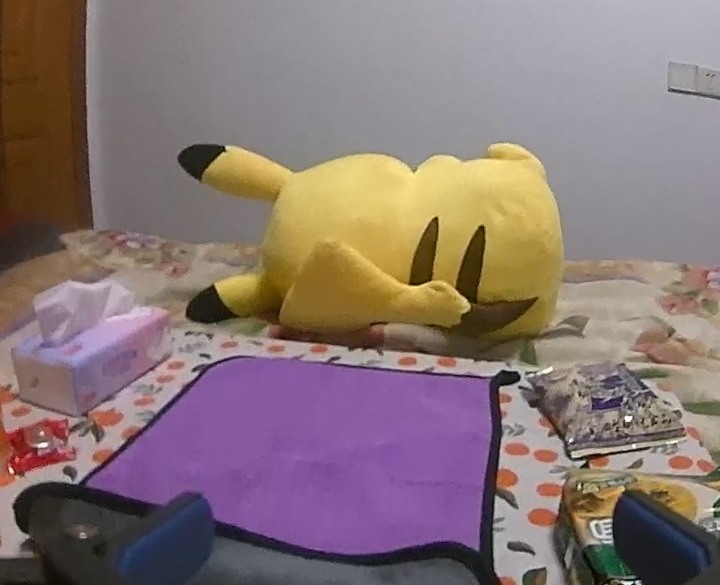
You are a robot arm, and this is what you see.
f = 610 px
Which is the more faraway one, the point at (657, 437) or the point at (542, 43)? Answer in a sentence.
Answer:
Between the point at (542, 43) and the point at (657, 437), the one that lies farther from the camera is the point at (542, 43).
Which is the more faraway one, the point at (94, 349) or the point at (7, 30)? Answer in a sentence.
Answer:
Between the point at (7, 30) and the point at (94, 349), the one that lies farther from the camera is the point at (7, 30).
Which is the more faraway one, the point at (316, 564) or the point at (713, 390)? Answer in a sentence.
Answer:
Between the point at (713, 390) and the point at (316, 564), the one that lies farther from the camera is the point at (713, 390).
